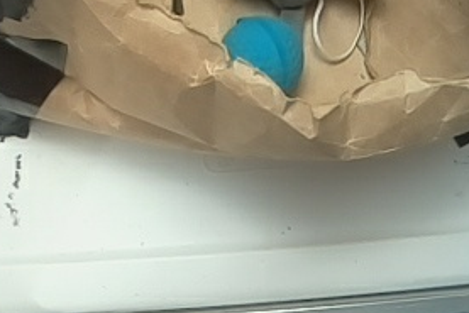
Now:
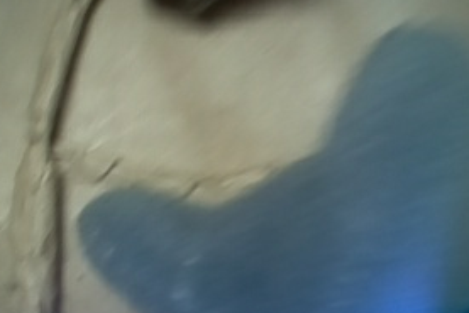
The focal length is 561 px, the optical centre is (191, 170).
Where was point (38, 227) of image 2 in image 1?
out of view
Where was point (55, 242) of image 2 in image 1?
out of view
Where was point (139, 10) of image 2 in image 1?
out of view
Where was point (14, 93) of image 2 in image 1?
out of view
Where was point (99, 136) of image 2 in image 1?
out of view
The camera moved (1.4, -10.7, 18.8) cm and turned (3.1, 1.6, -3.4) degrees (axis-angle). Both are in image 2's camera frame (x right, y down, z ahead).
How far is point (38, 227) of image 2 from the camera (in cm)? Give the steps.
Match in image 1: out of view, so can't triangulate
Depth by eye ≈ 10.2 cm
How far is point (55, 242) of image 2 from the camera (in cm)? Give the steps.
Match in image 1: out of view, so can't triangulate
Depth by eye ≈ 10.2 cm
